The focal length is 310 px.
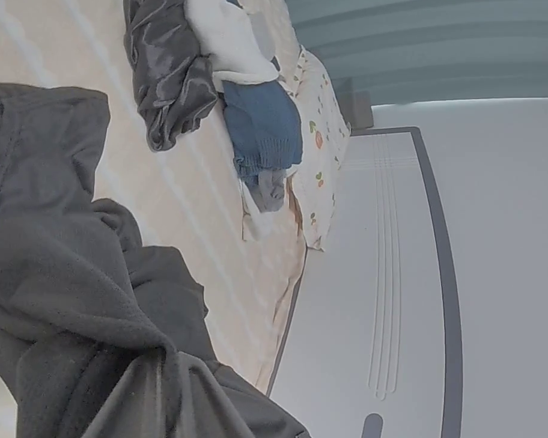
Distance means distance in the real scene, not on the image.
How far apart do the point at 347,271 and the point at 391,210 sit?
286 mm

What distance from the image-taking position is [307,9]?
1390 millimetres

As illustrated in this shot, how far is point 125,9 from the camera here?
0.279 meters

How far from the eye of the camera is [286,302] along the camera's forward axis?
2.798 ft

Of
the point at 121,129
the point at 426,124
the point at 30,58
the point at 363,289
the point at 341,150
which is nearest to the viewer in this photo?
the point at 30,58

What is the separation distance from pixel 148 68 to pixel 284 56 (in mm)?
741

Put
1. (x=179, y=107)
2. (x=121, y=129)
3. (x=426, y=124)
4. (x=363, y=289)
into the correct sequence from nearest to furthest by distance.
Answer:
(x=121, y=129)
(x=179, y=107)
(x=363, y=289)
(x=426, y=124)

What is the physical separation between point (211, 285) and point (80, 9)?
1.351 ft

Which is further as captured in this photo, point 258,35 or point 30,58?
point 258,35

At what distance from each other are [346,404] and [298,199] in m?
0.527

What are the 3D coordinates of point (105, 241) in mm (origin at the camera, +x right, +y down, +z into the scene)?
(-97, 14, 164)

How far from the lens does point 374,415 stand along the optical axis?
0.632m

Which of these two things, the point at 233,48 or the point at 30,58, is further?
the point at 233,48

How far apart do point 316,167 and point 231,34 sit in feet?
1.802

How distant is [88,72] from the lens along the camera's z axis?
239mm

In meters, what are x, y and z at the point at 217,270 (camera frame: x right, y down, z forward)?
(-0.088, 0.084, 0.495)

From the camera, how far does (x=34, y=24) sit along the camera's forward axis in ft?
0.576

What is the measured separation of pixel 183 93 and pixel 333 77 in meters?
1.558

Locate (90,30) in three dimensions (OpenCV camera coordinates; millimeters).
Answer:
(-168, -188, 236)

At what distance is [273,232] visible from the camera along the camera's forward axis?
0.765m

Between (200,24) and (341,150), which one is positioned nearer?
(200,24)

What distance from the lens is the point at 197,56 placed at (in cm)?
34.8

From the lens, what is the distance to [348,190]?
3.830 ft
